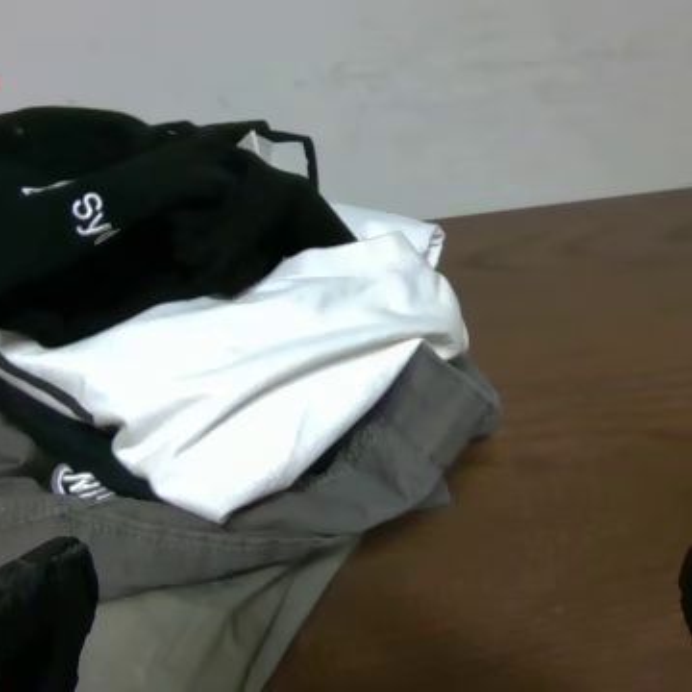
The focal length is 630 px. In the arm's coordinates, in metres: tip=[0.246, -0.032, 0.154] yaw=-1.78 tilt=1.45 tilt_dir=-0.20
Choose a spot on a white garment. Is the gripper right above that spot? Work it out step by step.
White garment: pixel (229, 383)
Going straight down, the gripper lands: below the image
Offset right in the image ≈ -0.066 m
Offset up in the image ≈ 0.138 m
Image right, in the arm's axes = (cos(yaw), sin(yaw)) = (cos(-1.78), sin(-1.78)) = (-0.208, -0.978)
Image up, in the arm's axes = (-sin(yaw), cos(yaw)) = (0.978, -0.208)
Move = offset right × image right + offset up × image up = -0.066 × (-0.208, -0.978) + 0.138 × (0.978, -0.208) = (0.149, 0.036) m
Target = tip + move = (0.246, -0.032) + (0.149, 0.036) = (0.395, 0.004) m
Length of the move = √(0.149² + 0.036²) = 0.153 m
Lined up (within 0.02 m)? 0.153 ≥ 0.02, so no
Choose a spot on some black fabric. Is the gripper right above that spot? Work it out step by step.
Black fabric: pixel (98, 214)
Going straight down, the gripper lands: below the image
Offset right in the image ≈ -0.110 m
Offset up in the image ≈ 0.164 m
Image right, in the arm's axes = (cos(yaw), sin(yaw)) = (cos(-1.78), sin(-1.78)) = (-0.208, -0.978)
Image up, in the arm's axes = (-sin(yaw), cos(yaw)) = (0.978, -0.208)
Move = offset right × image right + offset up × image up = -0.110 × (-0.208, -0.978) + 0.164 × (0.978, -0.208) = (0.183, 0.073) m
Target = tip + move = (0.246, -0.032) + (0.183, 0.073) = (0.429, 0.041) m
Length of the move = √(0.183² + 0.073²) = 0.197 m
Lined up (within 0.02 m)? 0.197 ≥ 0.02, so no
